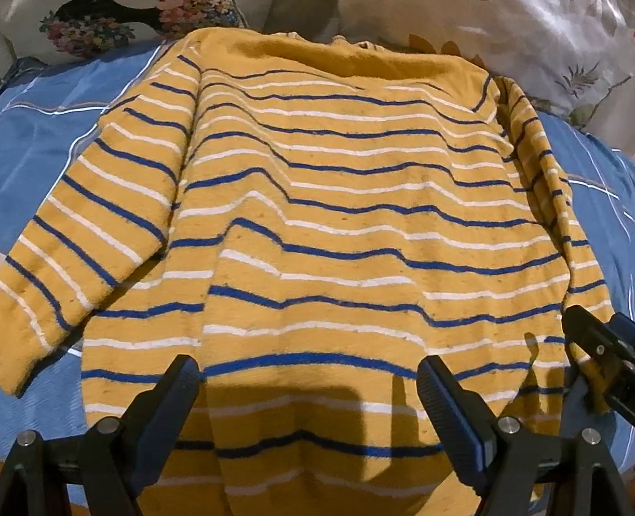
- distance camera the yellow sweater at [336, 212]
(1) 0.447 metres
(2) 0.217 metres
(3) 0.919 metres
- 2
- what is the distance from camera to the spot at pixel [359, 16] minus the distance to the spot at pixel [232, 458]
(1) 0.209 metres
(2) 0.103 metres
- 1
- Report the depth value at the blue bed cover at [50, 138].
(1) 0.234 metres
(2) 0.479 metres
- 1
- For this image, is the camera closer to the spot at pixel [165, 350] or not, when compared with the spot at pixel [51, 136]?
(1) No
(2) Yes
- 2
- Depth difference? the spot at pixel [233, 83] vs. the spot at pixel [488, 359].
(1) 0.103 metres
(2) 0.224 metres
- 1
- The spot at pixel [540, 190] — depth?
(1) 0.461 metres
(2) 0.865 metres
(3) 0.245 metres
- 3
- The yellow sweater at [336, 212] to the blue bed cover at [50, 138], how far?
(1) 0.521 metres
(2) 0.314 metres
- 2
